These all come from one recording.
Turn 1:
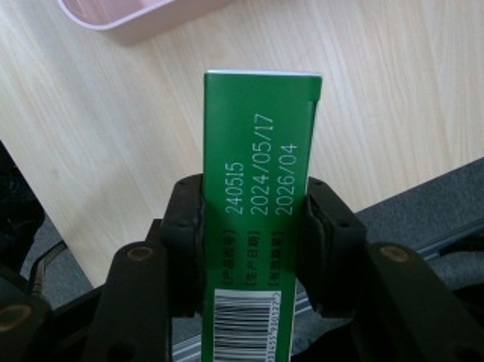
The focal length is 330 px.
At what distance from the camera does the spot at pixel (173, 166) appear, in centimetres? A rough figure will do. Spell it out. Thirty-seven centimetres
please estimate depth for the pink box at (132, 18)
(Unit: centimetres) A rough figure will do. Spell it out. Twenty-one centimetres
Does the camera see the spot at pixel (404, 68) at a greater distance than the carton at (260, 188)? Yes
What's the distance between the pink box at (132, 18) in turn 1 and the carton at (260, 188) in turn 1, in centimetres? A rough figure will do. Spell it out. Nineteen centimetres
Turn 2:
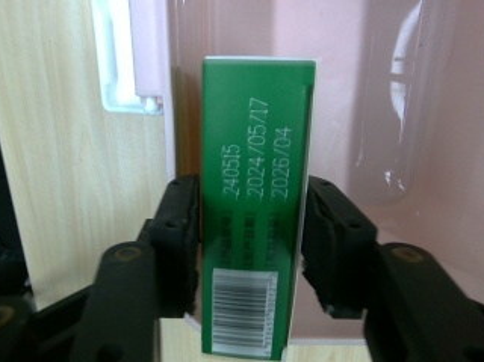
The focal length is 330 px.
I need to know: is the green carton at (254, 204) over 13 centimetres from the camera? No
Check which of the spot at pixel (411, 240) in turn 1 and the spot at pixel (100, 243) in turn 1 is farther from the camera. The spot at pixel (411, 240) in turn 1
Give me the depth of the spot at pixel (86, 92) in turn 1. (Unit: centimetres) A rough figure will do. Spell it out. Thirty-three centimetres
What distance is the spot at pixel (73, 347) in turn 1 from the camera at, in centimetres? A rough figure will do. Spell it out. Six centimetres
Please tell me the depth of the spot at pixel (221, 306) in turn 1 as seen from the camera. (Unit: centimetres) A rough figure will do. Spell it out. Ten centimetres
